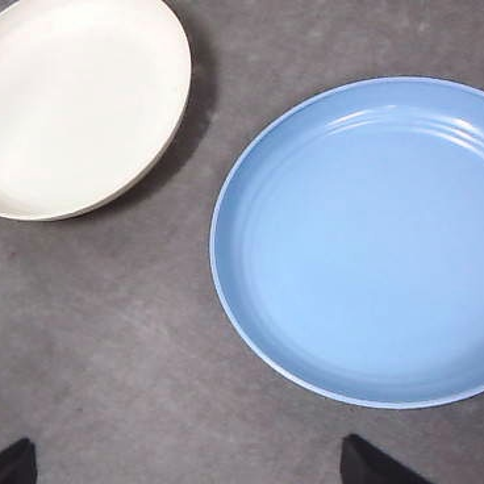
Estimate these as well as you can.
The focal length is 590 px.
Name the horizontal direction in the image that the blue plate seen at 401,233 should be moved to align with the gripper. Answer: left
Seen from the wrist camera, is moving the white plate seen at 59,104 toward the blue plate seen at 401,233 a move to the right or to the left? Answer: right
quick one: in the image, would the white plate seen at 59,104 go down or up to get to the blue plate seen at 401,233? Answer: down
